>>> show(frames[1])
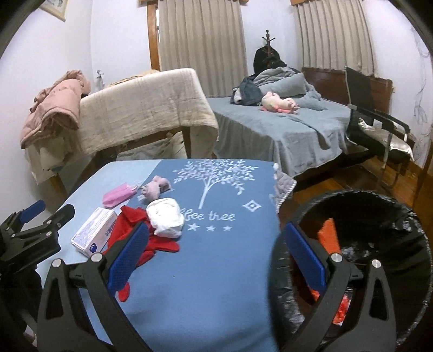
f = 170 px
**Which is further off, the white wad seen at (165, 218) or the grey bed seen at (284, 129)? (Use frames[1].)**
grey bed

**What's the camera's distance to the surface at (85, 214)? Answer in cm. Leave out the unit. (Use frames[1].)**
30.3

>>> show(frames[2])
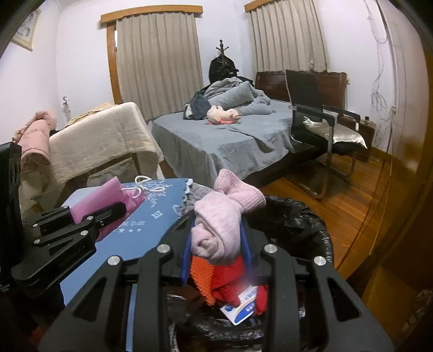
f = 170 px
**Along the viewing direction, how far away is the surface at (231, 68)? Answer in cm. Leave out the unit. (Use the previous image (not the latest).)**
236.6

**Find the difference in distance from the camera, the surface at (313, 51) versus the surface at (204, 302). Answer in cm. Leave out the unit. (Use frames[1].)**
166.4

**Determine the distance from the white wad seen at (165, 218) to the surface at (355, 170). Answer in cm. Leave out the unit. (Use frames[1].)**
167.9

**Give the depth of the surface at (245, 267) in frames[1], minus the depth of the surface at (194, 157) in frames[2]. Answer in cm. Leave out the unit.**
-90.7

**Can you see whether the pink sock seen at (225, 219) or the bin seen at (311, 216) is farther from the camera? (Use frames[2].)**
bin

